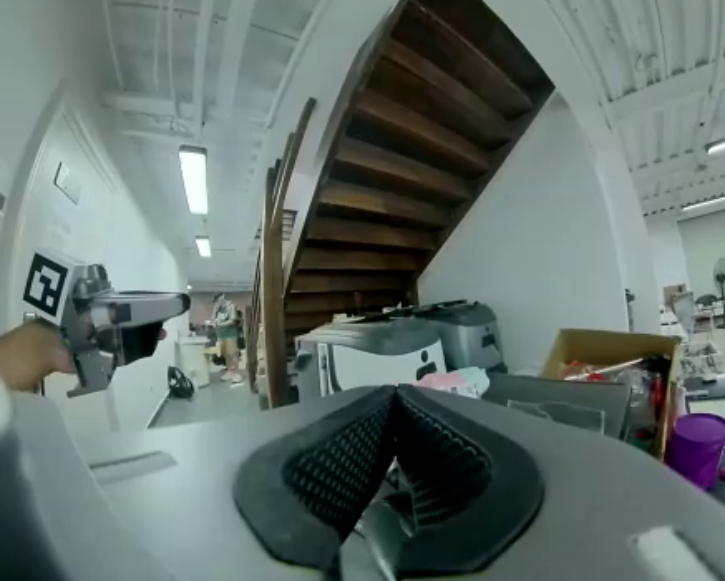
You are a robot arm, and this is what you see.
farther from lens, the spot at pixel column 427, row 75 or the spot at pixel column 408, row 224:
The spot at pixel column 408, row 224.
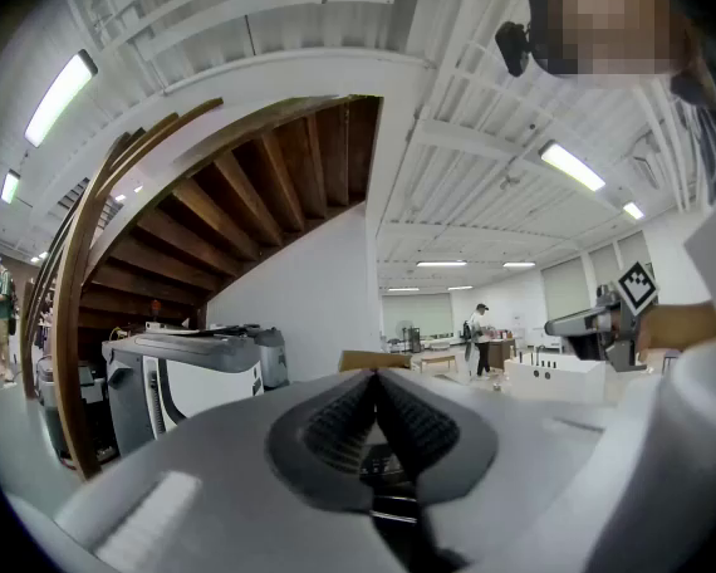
farther from lens, the spot at pixel column 435, row 361 or the spot at pixel column 317, row 367:
The spot at pixel column 435, row 361.
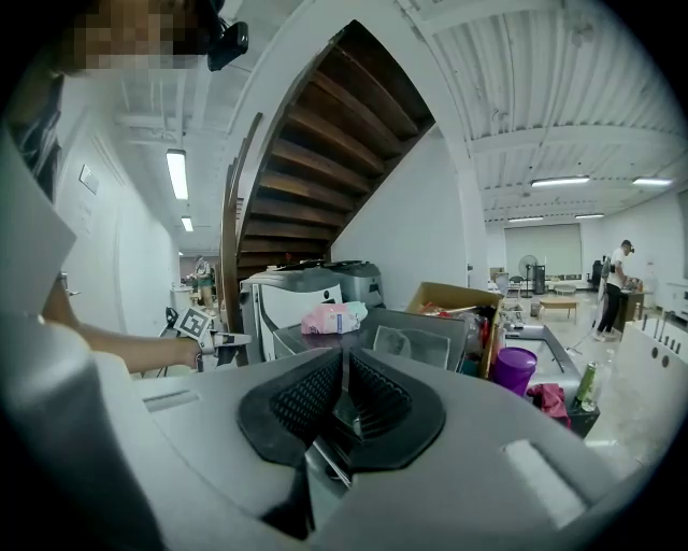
farther from lens, the spot at pixel column 452, row 251 or the spot at pixel column 423, row 301:
The spot at pixel column 452, row 251.
